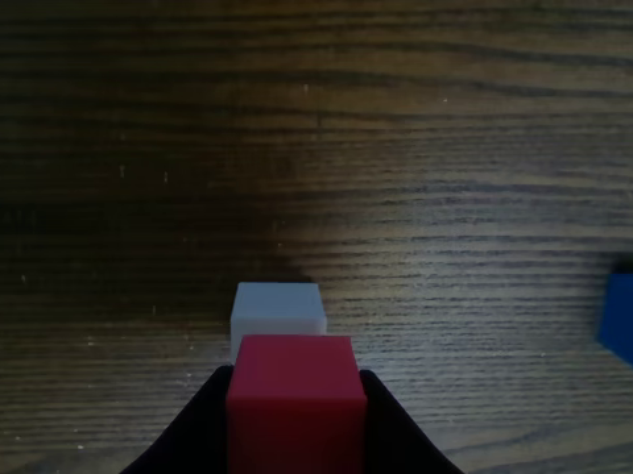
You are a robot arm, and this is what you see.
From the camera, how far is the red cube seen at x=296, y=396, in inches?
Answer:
3.1
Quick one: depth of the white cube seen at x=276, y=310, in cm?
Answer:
11.8
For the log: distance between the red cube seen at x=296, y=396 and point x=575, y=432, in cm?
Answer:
13.9
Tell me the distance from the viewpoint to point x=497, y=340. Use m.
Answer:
0.152
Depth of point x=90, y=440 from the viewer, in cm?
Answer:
14.6
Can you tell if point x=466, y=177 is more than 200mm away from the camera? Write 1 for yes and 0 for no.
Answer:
0
